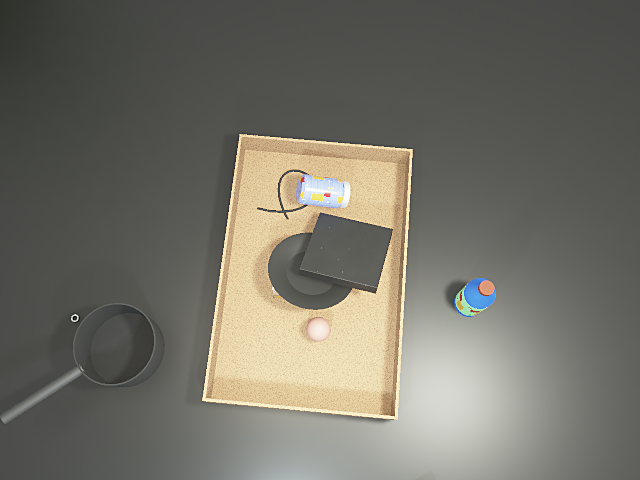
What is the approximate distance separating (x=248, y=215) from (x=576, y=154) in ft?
2.64

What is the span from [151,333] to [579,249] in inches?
39.13

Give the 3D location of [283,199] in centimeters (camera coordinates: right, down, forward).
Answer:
(-8.6, -9.6, 150.5)

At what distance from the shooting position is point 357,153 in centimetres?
150.1

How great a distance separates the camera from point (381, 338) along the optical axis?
141.5cm

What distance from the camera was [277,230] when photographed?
58.41 inches

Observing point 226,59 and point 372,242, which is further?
point 226,59

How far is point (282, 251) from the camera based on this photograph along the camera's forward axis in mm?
1418

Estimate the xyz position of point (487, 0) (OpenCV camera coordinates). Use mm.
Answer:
(438, -626, 1667)

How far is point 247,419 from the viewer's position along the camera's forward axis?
1367mm

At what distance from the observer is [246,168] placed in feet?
5.01

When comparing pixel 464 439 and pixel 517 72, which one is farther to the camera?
pixel 517 72

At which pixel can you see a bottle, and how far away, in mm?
(475, 297), 1309 mm

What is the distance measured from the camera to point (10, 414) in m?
1.25

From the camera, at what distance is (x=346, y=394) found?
1.38 meters

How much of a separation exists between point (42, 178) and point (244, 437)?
2.535ft

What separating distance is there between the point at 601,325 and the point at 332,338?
0.60 meters

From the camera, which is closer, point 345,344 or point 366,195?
point 345,344
